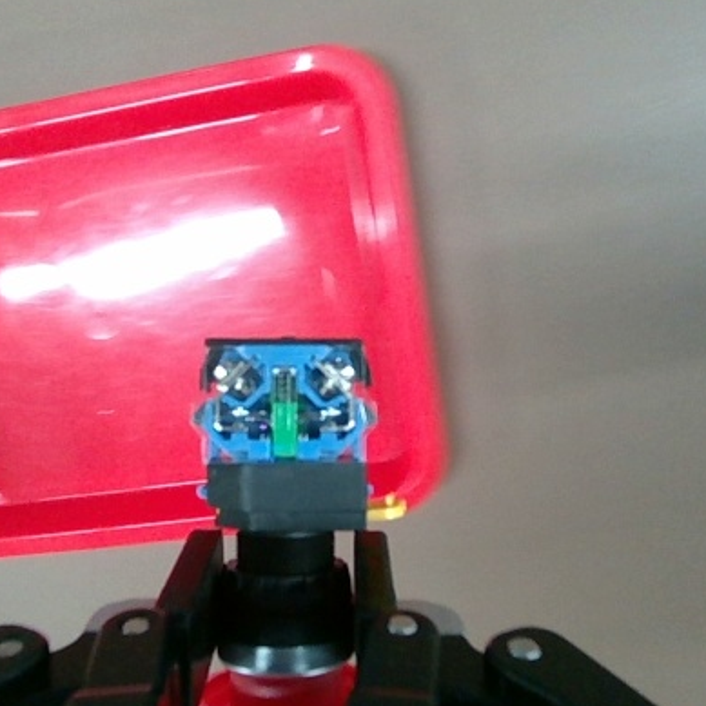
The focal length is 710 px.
[INFO] distant one of the red tray, the blue relay socket: The red tray
[INFO] width (the blue relay socket): 0.032 m
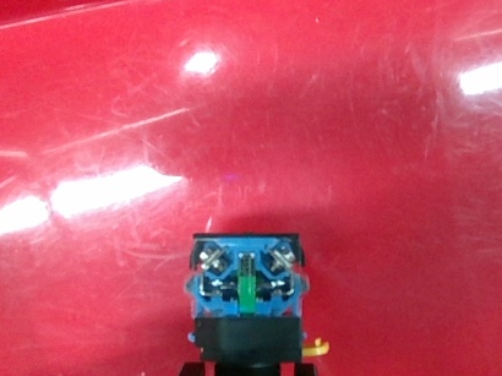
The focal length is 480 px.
[INFO] distant one of the blue relay socket, the red tray: The red tray
